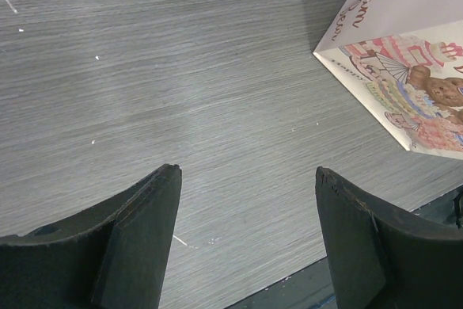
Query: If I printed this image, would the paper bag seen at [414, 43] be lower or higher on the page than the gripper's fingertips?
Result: higher
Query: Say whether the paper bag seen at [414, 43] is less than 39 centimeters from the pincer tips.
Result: yes
